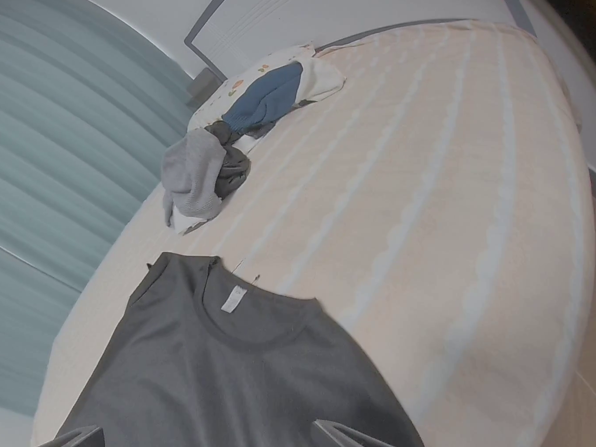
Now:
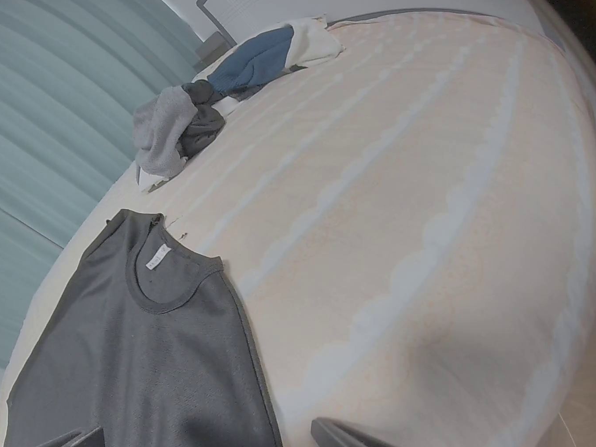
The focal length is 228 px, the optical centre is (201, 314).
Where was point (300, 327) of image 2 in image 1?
[406, 350]
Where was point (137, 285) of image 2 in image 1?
[216, 328]
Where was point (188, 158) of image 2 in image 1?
[222, 199]
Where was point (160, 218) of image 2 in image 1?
[217, 260]
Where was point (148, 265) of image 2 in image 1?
[224, 308]
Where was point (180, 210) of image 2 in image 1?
[240, 252]
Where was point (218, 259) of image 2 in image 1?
[315, 300]
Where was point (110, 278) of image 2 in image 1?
[174, 322]
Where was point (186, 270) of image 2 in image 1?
[274, 311]
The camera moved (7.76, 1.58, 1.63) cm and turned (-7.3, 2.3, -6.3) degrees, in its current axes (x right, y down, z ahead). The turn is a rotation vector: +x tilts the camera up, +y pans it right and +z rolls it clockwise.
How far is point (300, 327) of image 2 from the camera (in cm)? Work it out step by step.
Match in image 1: (406, 350)
Lens distortion: too large to triangulate
Depth ≈ 11.0 cm
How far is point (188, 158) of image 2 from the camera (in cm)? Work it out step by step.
Match in image 1: (222, 199)
Lens distortion: too large to triangulate
Depth ≈ 37.3 cm
